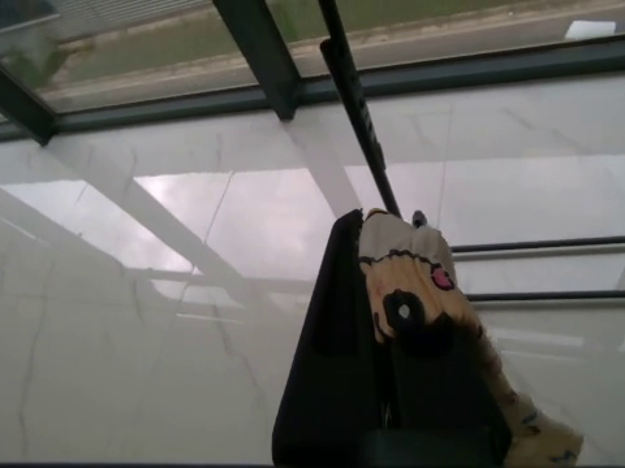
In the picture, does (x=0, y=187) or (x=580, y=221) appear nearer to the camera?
(x=580, y=221)

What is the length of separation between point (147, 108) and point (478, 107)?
1427mm

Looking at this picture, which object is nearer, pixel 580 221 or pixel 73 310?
pixel 580 221

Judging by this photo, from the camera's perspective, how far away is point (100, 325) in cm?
146.3

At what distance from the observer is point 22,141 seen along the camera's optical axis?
2.32m

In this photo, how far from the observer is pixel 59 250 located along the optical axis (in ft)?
5.74

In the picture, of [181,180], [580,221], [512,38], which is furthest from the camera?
[181,180]

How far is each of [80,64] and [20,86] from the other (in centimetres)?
46.3

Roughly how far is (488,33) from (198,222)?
1172 millimetres

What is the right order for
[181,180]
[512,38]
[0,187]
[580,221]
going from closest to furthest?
[580,221]
[512,38]
[181,180]
[0,187]

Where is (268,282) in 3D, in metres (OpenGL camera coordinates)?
(-0.134, -0.152, -1.317)

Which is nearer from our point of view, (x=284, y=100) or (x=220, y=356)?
(x=220, y=356)

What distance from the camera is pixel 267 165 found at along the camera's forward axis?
1.58 metres

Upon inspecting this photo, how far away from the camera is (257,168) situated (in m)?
1.58

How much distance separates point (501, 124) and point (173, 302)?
1195 millimetres

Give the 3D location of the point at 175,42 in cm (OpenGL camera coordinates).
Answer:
(-53.2, 74.7, -166.0)

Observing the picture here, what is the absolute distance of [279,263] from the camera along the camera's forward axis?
1.34 metres

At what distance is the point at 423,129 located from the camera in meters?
1.40

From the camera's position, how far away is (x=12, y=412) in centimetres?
139.6

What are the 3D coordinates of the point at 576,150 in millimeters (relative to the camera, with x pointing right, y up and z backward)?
(748, 238, -1169)

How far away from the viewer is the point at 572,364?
3.026ft

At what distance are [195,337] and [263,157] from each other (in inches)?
27.31

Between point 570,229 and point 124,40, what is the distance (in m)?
1.74
